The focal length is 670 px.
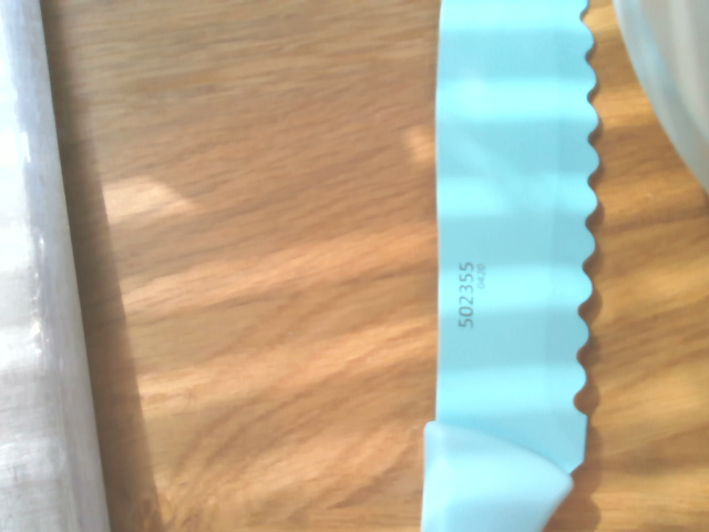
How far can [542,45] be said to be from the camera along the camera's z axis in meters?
0.16

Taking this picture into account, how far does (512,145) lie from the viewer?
15.7 cm

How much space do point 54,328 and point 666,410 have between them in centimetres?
13.5

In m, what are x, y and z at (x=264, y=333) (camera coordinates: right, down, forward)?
(-0.021, 0.015, 0.154)

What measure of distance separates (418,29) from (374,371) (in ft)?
0.27

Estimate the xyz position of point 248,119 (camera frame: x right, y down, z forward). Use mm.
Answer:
(-25, -35, 160)

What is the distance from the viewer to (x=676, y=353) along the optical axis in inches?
6.03

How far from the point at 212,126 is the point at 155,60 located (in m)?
0.02

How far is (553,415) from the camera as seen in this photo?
0.484ft

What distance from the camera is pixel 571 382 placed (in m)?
0.15

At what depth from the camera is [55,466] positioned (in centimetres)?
13.8

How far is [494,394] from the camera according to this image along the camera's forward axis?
0.15 metres

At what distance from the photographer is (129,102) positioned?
160mm

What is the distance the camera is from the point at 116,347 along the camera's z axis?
152mm

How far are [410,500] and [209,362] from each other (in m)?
0.05

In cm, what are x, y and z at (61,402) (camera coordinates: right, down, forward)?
(-6.1, 2.8, 14.1)

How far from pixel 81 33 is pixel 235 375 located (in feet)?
0.29
